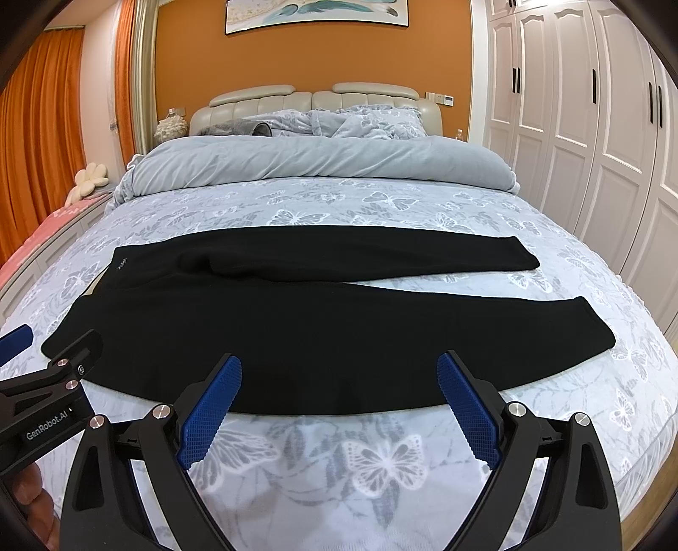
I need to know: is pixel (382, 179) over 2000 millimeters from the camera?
no
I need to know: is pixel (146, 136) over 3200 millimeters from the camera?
no
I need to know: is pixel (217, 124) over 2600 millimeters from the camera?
no
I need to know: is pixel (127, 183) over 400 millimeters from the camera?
yes
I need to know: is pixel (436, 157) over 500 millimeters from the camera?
yes
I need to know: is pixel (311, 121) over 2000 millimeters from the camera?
no
